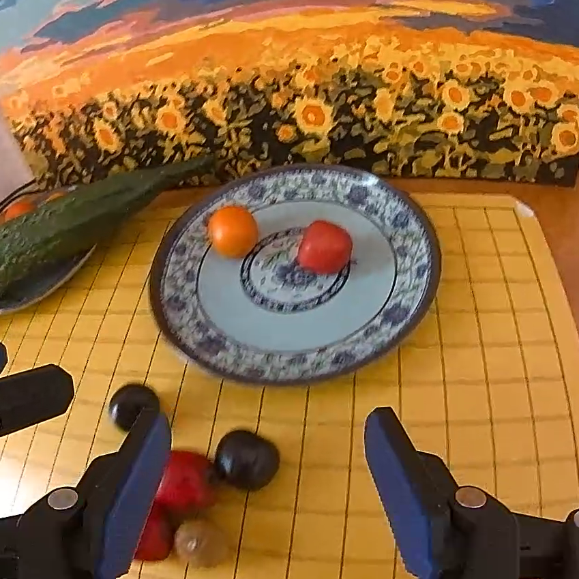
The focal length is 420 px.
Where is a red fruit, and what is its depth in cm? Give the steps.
Pixel: (324, 247)
Opposite edges: (318, 275), (332, 223)
Apparent size = sqrt((332 - 318)**2 + (275 - 223)**2) = 54 px
Actual size ~ 3.1 cm
Depth = focal length * actual size / apparent size = 420 * 3.1 / 54 = 24.1 cm
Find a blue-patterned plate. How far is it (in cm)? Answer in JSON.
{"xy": [378, 342], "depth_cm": 20.7}
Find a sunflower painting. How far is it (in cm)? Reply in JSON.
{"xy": [303, 21], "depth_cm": 22.6}
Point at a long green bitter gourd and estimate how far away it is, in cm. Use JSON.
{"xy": [31, 246], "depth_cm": 26.0}
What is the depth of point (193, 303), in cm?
25.2
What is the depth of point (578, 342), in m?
0.193
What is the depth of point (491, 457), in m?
0.172
